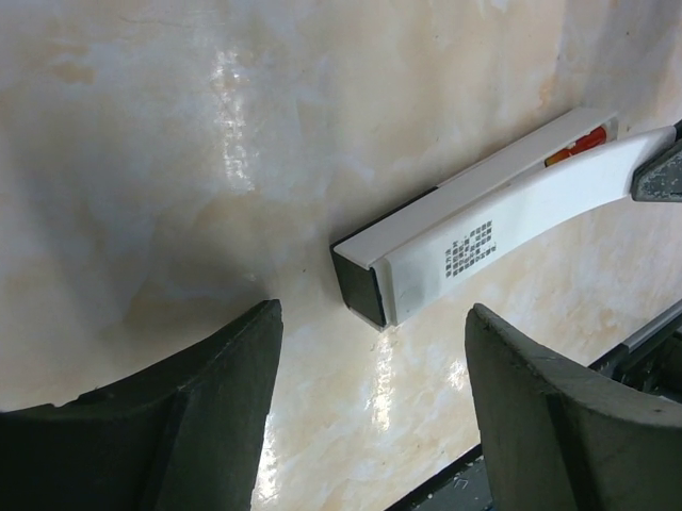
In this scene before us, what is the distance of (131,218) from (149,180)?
0.035ft

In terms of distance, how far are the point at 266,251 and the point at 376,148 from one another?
2.01 inches

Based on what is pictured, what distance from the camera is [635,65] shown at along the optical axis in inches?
9.45

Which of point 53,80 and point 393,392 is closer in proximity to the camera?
point 53,80

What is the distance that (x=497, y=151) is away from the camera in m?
0.189

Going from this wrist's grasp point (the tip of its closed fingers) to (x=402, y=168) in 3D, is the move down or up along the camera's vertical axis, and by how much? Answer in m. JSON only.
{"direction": "up", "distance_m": 0.051}

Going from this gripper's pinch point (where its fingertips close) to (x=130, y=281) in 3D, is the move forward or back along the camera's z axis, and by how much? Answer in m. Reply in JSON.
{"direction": "back", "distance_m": 0.024}

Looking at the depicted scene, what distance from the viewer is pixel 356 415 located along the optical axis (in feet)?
0.656

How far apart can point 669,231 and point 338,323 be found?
33.6 centimetres

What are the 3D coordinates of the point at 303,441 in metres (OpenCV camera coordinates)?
(-0.015, 0.075, 0.186)

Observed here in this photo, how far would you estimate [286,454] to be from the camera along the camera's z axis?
0.182 meters

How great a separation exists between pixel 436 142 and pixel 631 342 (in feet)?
1.117

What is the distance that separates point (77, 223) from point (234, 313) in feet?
0.170

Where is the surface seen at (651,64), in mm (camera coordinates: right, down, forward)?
(178, -110, 251)

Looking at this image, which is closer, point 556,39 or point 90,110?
point 90,110

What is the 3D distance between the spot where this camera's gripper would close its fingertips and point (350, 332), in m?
0.033

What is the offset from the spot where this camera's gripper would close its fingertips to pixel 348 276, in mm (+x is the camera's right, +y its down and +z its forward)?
(-6, -12, 6)

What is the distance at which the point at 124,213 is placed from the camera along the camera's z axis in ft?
0.387

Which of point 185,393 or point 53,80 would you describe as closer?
point 185,393

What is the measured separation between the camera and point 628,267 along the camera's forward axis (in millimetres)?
333

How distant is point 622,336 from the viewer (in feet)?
1.251

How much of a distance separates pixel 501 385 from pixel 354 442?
4.72 inches

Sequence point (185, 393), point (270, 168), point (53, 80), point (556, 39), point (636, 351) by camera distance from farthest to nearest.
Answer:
1. point (636, 351)
2. point (556, 39)
3. point (270, 168)
4. point (53, 80)
5. point (185, 393)

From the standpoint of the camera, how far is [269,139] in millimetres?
133

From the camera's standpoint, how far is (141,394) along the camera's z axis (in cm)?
7.8

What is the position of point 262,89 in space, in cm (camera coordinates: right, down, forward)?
(-2.1, -4.5, 12.7)

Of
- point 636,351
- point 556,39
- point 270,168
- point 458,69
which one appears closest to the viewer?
point 270,168
